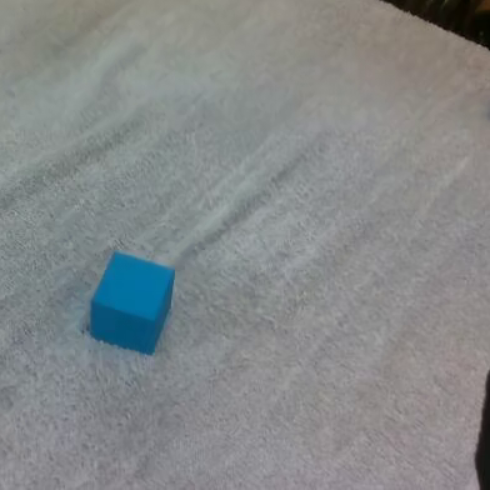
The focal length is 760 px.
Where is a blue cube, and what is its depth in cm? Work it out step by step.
Position in the image: (130, 305)
Endpoints: (117, 344), (145, 260)
Apparent size = sqrt((145 - 117)^2 + (344 - 260)^2) = 89 px
Physical size ≈ 5.0 cm
Distance = focal length * physical size / apparent size = 760 * 5.0 / 89 = 42.7 cm
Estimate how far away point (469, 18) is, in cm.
124.8
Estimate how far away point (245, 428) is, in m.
0.40
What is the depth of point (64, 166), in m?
0.52
